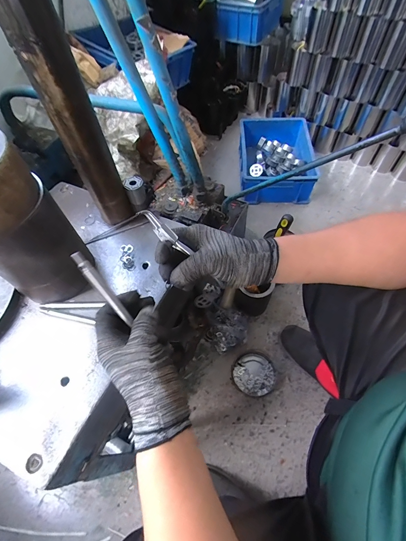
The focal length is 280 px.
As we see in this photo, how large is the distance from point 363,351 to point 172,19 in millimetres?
1360

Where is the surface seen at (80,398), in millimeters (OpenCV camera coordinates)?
(-179, 187, 416)

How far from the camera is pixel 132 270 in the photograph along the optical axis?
523mm

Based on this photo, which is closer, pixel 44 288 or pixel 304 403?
pixel 44 288

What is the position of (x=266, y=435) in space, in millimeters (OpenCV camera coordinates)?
(169, 441, 753)

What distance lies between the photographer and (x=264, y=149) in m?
1.15

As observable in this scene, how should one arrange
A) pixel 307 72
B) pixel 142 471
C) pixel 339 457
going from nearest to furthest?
1. pixel 142 471
2. pixel 339 457
3. pixel 307 72

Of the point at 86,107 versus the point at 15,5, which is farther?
the point at 86,107

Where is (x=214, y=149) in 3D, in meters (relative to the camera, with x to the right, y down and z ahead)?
(0.059, -0.622, 1.419)

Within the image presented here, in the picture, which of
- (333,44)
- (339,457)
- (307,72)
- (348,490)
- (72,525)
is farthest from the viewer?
(307,72)

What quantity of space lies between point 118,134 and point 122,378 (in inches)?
24.96

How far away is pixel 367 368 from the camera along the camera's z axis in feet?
1.44

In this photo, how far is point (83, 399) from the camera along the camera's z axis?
1.363 feet

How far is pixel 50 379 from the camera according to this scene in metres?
0.44

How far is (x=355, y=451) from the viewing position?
12.99 inches

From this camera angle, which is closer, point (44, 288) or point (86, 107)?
point (86, 107)

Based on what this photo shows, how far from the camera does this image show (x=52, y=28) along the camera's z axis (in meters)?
0.32

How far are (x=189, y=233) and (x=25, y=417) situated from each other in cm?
35.5

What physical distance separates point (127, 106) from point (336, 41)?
916 millimetres

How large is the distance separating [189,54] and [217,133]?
0.40m

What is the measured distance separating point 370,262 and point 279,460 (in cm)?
61.2

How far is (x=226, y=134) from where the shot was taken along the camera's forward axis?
1466 mm

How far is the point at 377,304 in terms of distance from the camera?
42.5 cm
